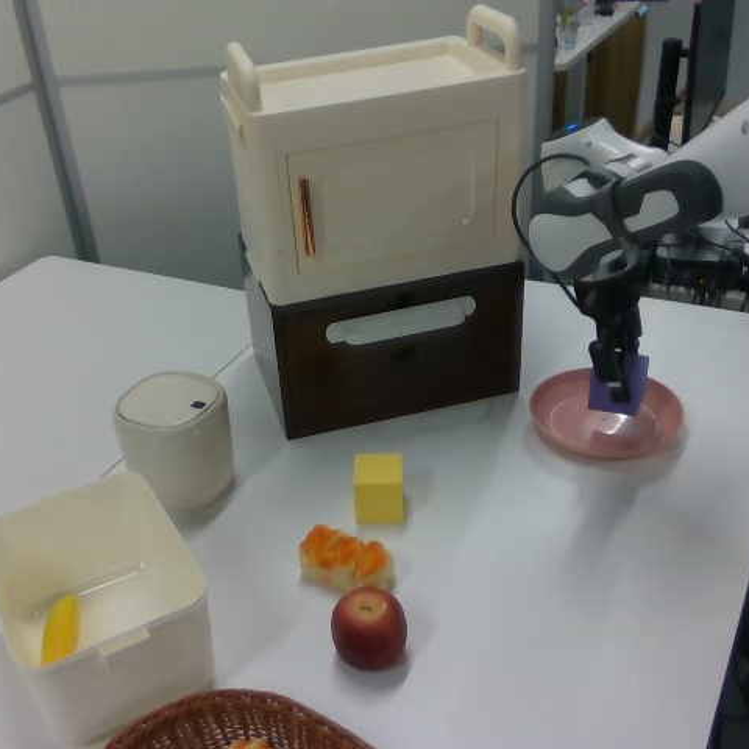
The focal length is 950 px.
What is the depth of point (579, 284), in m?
1.17
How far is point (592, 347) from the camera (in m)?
1.16
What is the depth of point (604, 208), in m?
0.93
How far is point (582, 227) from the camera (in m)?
0.96
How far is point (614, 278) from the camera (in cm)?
114.9
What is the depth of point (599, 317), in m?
1.17
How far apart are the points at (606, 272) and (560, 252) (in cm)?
15.4
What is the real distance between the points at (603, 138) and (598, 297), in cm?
19.7
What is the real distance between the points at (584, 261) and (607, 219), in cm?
7.1
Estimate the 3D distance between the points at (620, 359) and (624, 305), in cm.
7.4
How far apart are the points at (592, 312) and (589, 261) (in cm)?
19.2
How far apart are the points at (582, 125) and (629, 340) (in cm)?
31.6
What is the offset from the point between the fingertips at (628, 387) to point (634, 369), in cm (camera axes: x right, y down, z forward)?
1.3, -2.5, 1.6
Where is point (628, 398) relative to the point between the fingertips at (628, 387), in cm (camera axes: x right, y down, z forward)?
-1.0, 1.3, -3.2
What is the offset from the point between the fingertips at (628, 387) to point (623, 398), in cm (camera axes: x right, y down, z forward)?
-1.8, 1.3, -3.6
